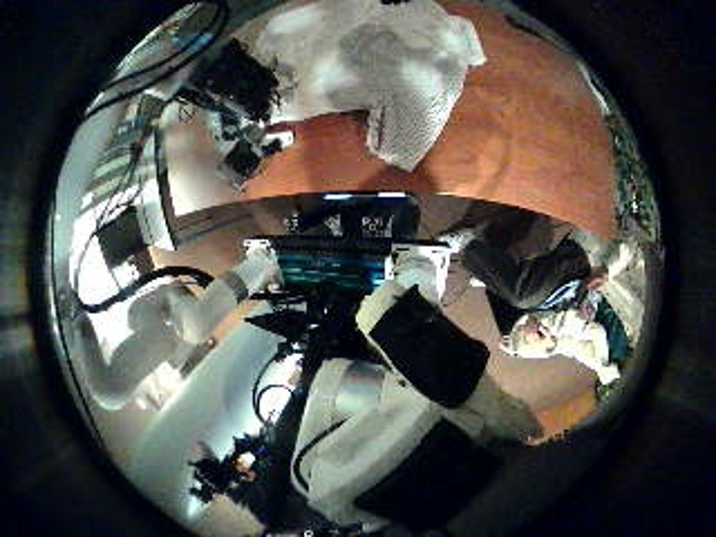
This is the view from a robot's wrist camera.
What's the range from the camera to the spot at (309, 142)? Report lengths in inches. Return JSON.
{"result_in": 10.4}

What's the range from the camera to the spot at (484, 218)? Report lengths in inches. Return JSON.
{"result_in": 32.3}

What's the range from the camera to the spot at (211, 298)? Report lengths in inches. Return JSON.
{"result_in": 12.5}

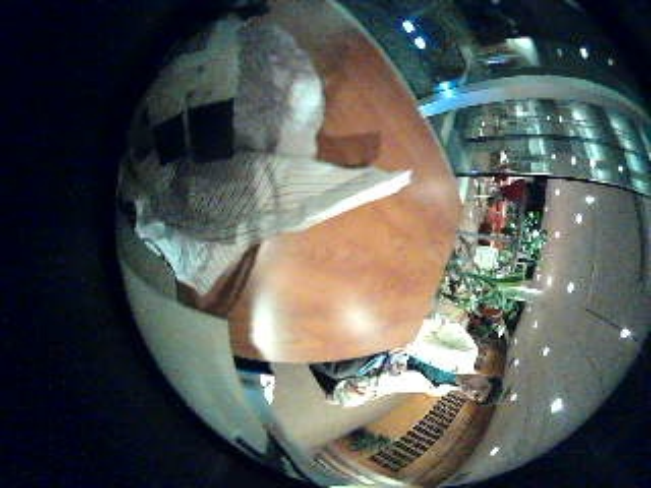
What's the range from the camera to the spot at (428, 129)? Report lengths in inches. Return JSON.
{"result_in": 15.0}

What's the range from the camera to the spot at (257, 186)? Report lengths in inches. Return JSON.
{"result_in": 5.4}

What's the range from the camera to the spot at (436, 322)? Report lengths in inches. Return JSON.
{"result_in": 31.2}

